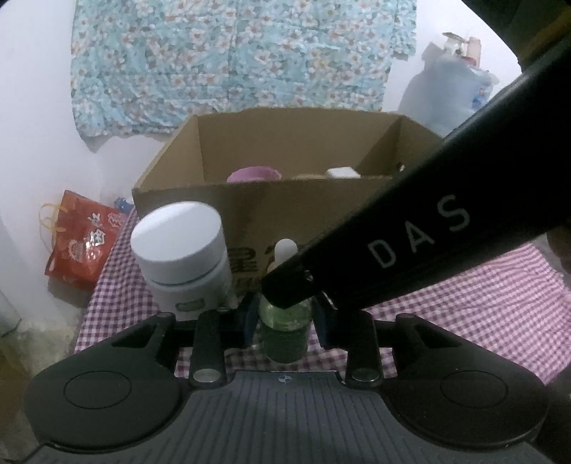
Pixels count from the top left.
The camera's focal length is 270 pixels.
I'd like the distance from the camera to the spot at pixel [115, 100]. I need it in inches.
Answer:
~29.8 inches
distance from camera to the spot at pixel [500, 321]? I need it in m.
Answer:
~0.203 meters
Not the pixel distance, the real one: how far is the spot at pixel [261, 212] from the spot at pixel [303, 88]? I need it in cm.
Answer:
~87.6 centimeters
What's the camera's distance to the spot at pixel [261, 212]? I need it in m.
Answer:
~0.172 meters
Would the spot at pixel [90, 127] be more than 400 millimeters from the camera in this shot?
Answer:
Yes
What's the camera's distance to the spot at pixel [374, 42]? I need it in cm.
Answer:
~78.1 centimeters
